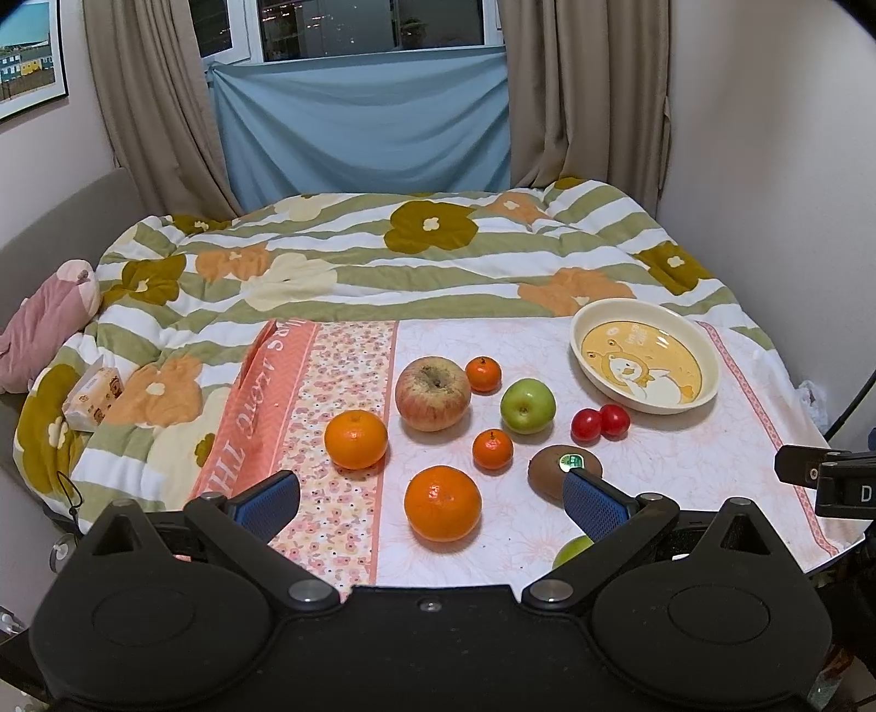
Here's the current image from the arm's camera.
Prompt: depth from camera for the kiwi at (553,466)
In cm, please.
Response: 33 cm

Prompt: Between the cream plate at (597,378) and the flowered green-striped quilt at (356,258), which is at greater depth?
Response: the flowered green-striped quilt

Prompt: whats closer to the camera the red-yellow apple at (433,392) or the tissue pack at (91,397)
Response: the red-yellow apple

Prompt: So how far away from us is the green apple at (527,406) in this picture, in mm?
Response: 372 mm

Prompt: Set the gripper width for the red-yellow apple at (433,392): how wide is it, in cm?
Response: 7 cm

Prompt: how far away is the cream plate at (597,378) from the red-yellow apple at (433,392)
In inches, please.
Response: 7 in

